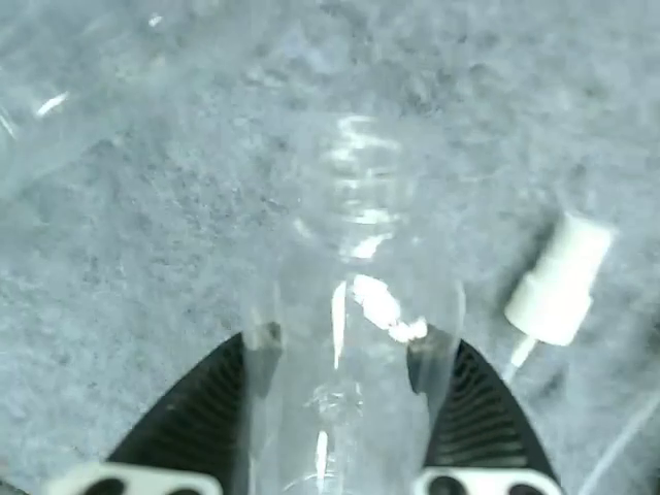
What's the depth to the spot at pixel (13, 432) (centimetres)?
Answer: Its depth is about 20.2 centimetres.
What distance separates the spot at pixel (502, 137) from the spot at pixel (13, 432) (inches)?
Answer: About 9.1 inches apart.
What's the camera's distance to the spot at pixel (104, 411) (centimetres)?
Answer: About 19.6 centimetres.
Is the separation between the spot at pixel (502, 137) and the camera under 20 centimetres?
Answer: yep
